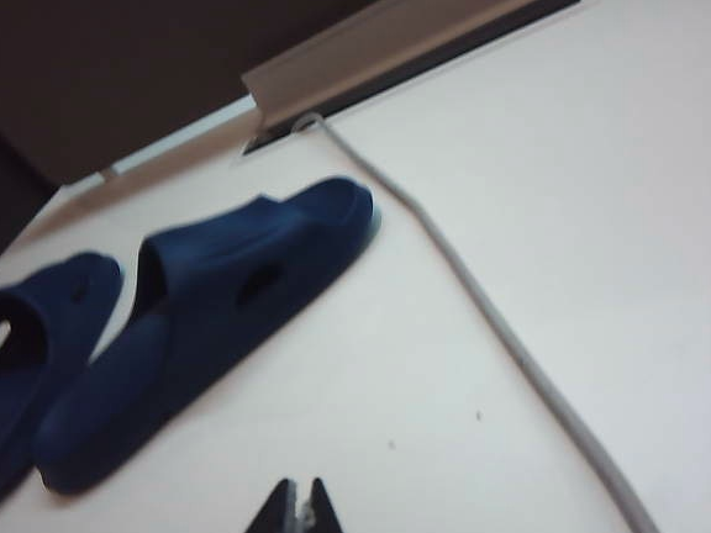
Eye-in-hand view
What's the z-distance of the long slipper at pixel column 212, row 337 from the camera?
0.344 m

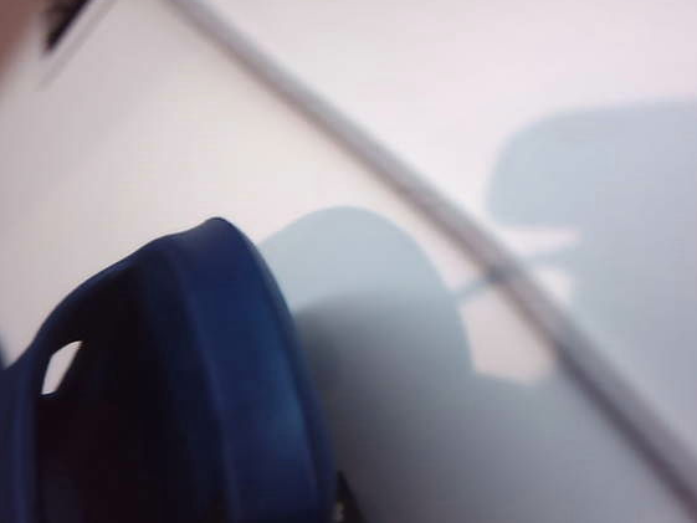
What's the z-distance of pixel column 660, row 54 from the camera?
0.123 m

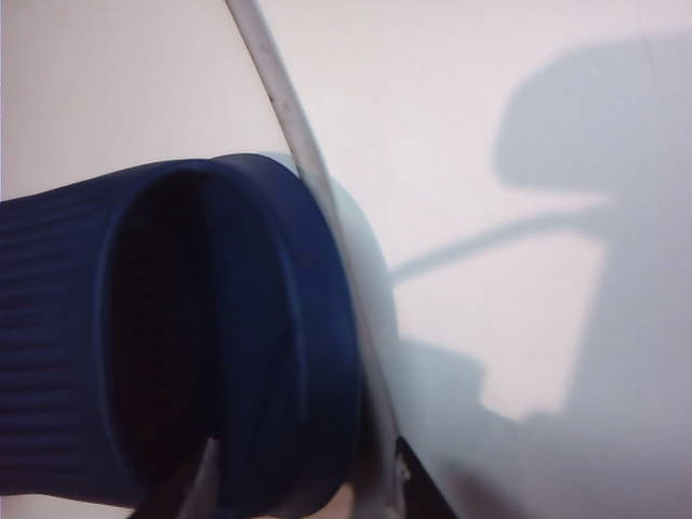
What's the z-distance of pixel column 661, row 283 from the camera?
0.091 m

